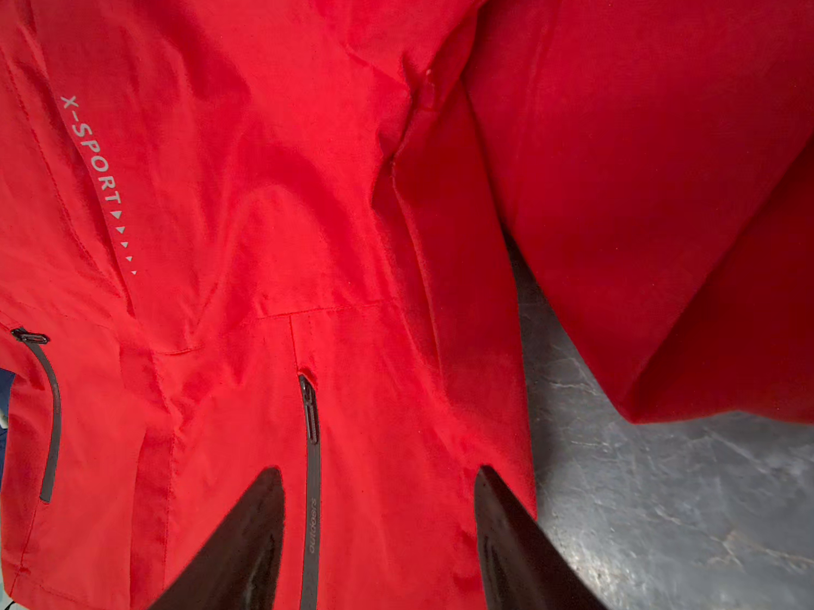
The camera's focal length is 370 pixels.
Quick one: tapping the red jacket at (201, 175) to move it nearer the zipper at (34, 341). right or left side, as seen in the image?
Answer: right
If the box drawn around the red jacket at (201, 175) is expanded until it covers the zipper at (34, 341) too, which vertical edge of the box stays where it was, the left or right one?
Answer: right
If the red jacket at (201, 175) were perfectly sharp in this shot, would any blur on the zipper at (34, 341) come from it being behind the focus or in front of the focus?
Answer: behind the focus
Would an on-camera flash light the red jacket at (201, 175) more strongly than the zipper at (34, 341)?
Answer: yes
